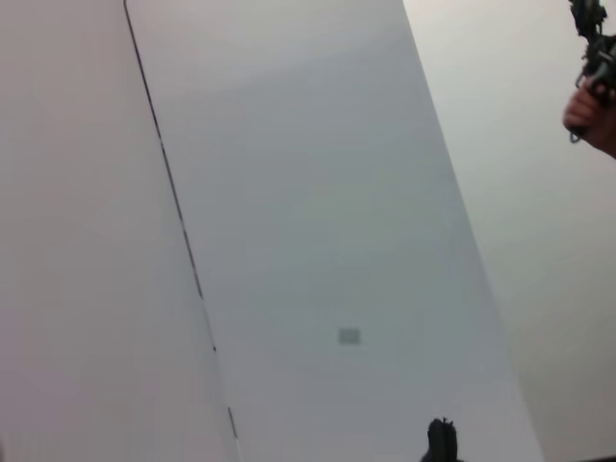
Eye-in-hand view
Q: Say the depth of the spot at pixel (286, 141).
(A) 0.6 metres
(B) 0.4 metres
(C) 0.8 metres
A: C
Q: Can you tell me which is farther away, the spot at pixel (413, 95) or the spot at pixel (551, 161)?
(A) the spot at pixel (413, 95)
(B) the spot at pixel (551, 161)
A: B
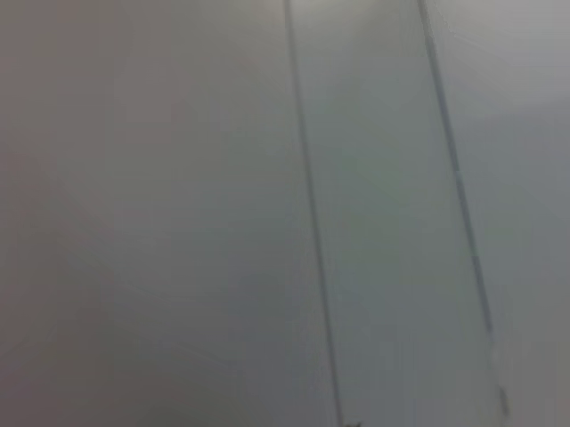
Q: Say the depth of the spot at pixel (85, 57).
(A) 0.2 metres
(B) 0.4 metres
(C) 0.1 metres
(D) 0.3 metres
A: B
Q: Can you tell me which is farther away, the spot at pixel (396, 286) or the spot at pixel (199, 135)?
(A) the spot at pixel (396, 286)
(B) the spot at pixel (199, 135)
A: A
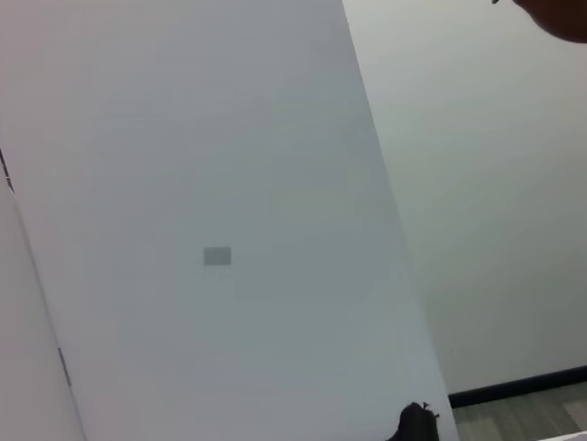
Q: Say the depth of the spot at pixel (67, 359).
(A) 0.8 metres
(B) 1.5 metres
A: A
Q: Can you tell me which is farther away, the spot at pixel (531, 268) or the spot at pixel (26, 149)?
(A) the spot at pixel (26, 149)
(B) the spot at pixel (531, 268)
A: B
